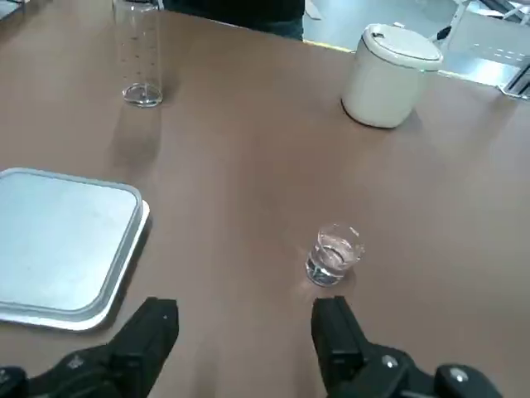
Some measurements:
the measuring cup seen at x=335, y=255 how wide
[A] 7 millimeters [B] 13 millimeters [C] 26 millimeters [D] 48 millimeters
D
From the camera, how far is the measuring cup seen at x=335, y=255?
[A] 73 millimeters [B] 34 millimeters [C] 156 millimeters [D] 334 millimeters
D
